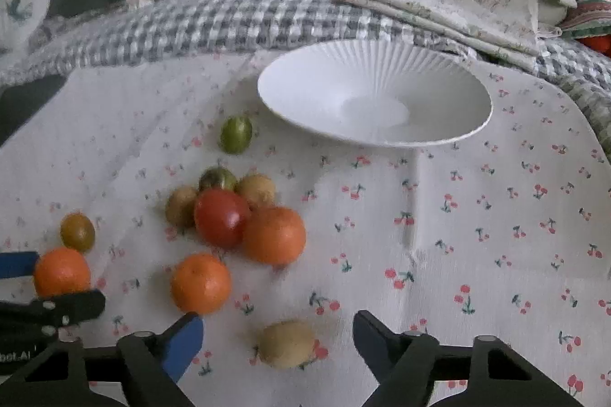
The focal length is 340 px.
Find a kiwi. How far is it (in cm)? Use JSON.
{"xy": [287, 343], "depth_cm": 15.7}
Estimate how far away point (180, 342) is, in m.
0.104
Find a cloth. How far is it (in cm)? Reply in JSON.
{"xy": [483, 240], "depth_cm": 19.9}
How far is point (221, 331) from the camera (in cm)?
18.4
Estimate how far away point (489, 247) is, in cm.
19.4
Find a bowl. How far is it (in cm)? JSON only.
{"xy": [374, 100], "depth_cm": 31.6}
